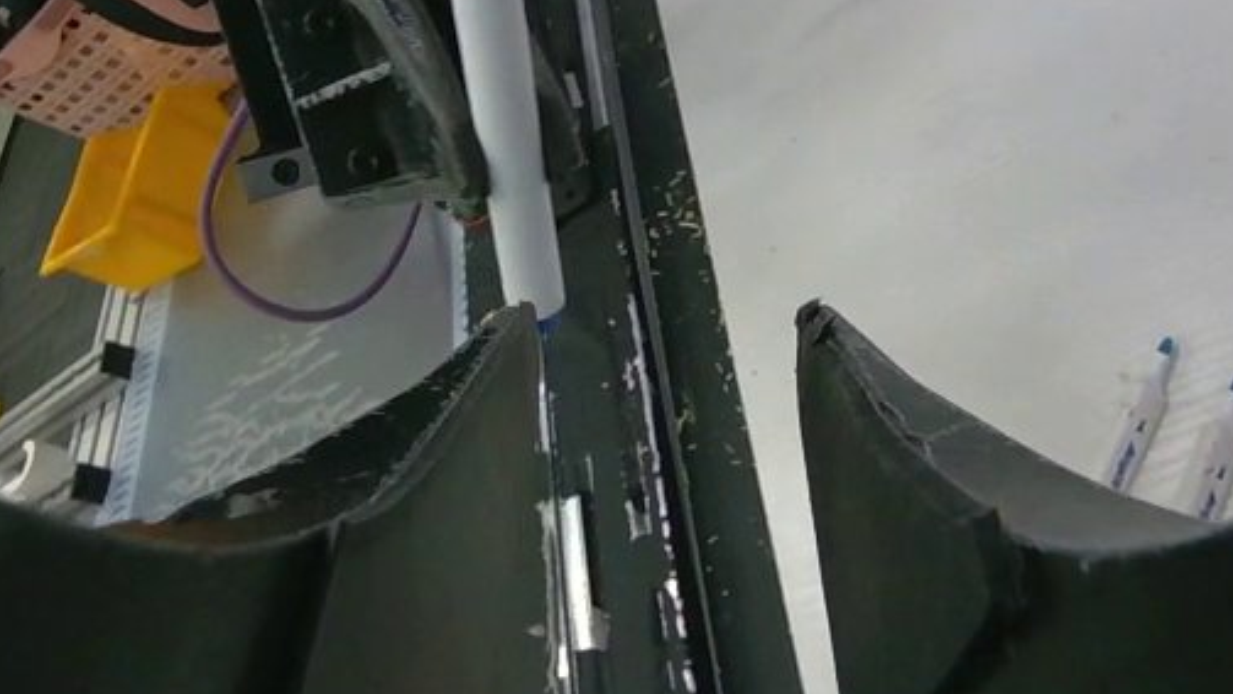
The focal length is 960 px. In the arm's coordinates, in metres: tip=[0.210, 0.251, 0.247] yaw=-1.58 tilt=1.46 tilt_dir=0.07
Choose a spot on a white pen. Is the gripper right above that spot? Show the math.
White pen: pixel (1150, 403)
Spot straight below the gripper: (1077, 563)
Error right in the image ≈ 0.036 m
Error up in the image ≈ 0.046 m
Image right, in the arm's axes = (cos(yaw), sin(yaw)) = (cos(-1.58), sin(-1.58)) = (-0.009, -1.000)
Image up, in the arm's axes = (-sin(yaw), cos(yaw)) = (1.000, -0.009)
Move = error right × image right + error up × image up = 0.036 × (-0.009, -1.000) + 0.046 × (1.000, -0.009) = (0.046, -0.036) m
Goal = tip + move = (0.210, 0.251) + (0.046, -0.036) = (0.256, 0.215) m
Length of the move = √(0.046² + (-0.036)²) = 0.058 m
Lined up (within 0.02 m)? 0.058 ≥ 0.02, so no
